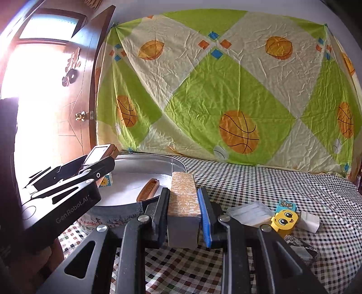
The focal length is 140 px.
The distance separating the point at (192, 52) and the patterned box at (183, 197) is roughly 22.2 inches.
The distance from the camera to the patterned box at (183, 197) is 4.4 inches.
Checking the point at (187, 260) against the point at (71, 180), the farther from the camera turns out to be the point at (187, 260).
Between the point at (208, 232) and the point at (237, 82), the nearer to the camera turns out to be the point at (208, 232).
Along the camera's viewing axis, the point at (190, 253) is 5.9 inches out.
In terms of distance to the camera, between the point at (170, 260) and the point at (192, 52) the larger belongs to the point at (192, 52).
